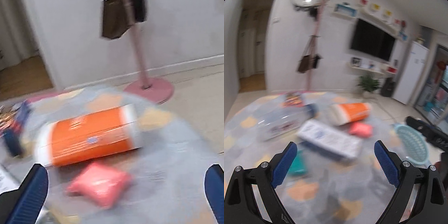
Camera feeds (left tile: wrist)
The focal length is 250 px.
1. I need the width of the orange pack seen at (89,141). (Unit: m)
Roughly 0.051 meters.
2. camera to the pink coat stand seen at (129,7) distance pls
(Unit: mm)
Its depth is about 1392 millimeters.
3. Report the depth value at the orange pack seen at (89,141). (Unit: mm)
Somewhere near 260 millimeters.
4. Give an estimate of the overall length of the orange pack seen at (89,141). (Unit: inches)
Maybe 4.6 inches.
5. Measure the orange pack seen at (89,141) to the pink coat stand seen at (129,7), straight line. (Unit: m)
It's about 1.297 meters.
